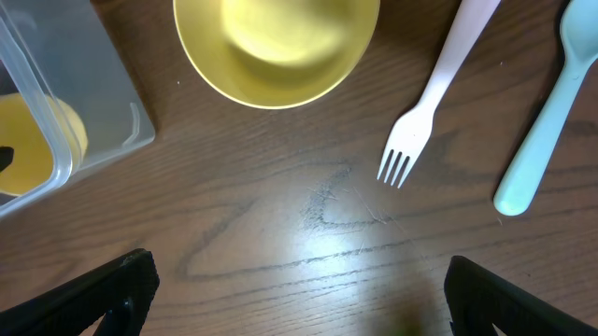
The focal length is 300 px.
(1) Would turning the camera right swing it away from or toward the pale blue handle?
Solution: toward
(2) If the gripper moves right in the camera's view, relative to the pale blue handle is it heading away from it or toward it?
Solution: toward it
